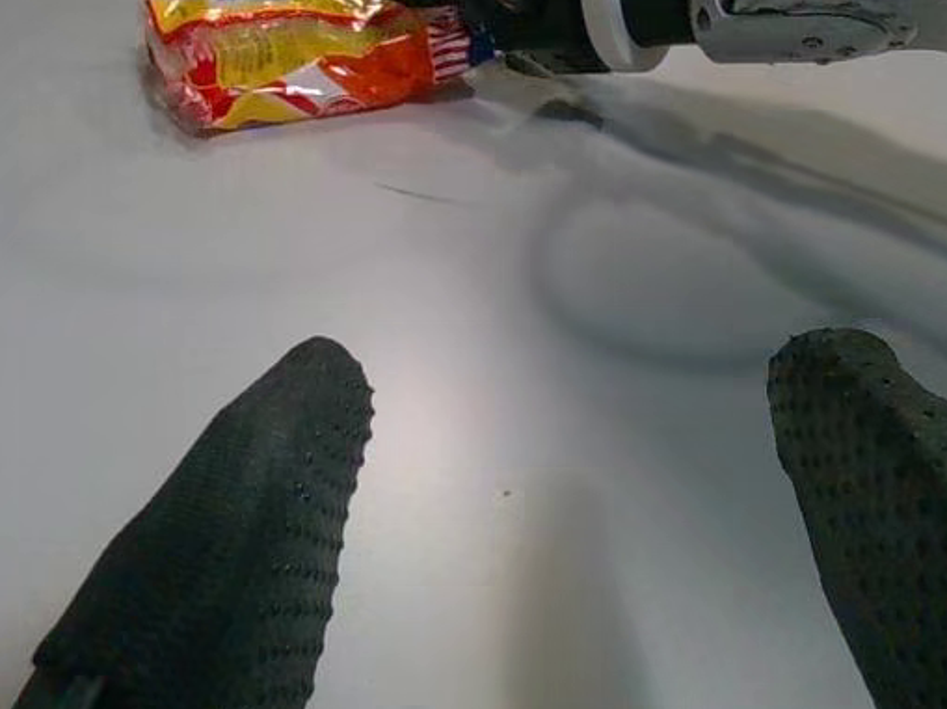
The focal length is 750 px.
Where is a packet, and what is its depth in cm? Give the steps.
Pixel: (300, 38)
Opposite edges: (150, 59), (438, 11)
Span in pixels = √((438 - 150)² + (59 - 11)²) = 292 px
Physical span ≈ 10.2 cm
Depth = focal length × physical span / span in pixels = 750 × 10.2 / 292 = 26.2 cm
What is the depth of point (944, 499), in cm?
6.4
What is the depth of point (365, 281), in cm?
19.9
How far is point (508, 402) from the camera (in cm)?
17.0
